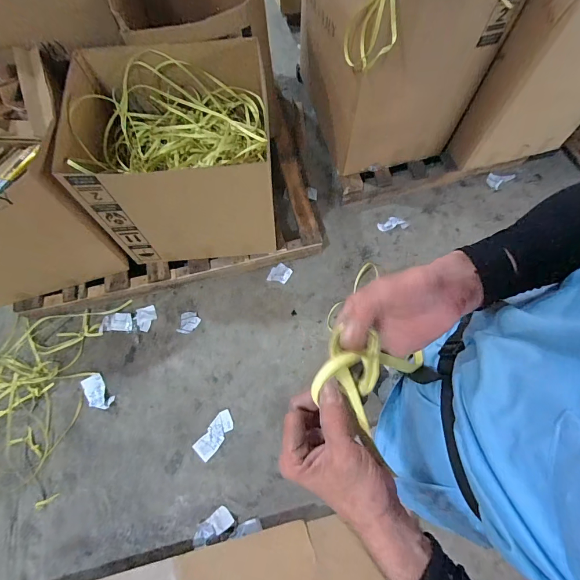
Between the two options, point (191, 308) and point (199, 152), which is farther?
point (191, 308)

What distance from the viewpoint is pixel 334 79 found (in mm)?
1500

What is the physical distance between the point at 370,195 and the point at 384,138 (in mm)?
262

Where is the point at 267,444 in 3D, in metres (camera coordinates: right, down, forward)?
(-0.087, 0.599, 1.304)

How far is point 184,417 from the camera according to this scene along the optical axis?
51.41 inches

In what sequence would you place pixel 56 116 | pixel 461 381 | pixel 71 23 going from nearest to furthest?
pixel 461 381 < pixel 56 116 < pixel 71 23

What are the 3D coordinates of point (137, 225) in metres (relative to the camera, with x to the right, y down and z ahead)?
(-0.531, -0.225, 1.170)

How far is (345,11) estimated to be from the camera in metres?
1.260

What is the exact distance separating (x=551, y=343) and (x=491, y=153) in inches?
67.95

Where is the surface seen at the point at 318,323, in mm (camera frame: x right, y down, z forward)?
(118, 137, 1382)

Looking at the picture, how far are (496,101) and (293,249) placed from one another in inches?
41.45

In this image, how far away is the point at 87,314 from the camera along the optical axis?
1.450m

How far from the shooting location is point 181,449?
4.142 ft

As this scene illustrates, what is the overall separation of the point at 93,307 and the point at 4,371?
0.403m

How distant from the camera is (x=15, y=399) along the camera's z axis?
1.316m

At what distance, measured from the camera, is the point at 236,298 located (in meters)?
1.521

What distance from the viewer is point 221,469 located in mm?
1250

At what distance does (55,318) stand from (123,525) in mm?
856

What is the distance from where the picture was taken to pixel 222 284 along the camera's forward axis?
1.521 m

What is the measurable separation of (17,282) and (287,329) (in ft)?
3.453

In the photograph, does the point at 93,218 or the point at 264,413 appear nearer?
the point at 93,218

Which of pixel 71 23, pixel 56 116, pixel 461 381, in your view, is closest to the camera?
pixel 461 381
